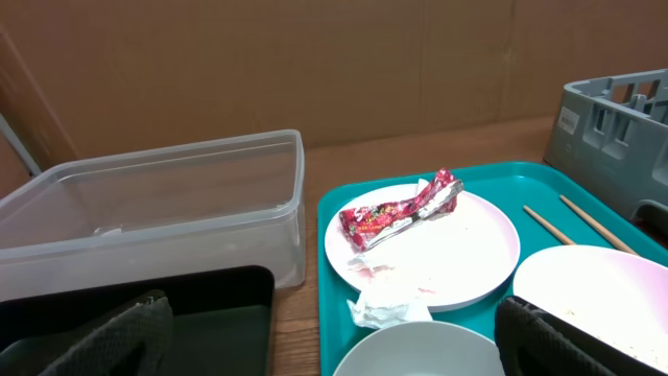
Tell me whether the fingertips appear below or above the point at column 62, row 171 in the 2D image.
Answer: Below.
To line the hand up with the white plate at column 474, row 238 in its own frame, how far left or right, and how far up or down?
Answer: 14.2 cm to the right, 12.4 cm down.
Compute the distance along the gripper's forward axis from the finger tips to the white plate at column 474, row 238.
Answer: Roughly 21.6 cm.
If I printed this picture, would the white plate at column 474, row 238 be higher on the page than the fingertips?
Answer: Yes.
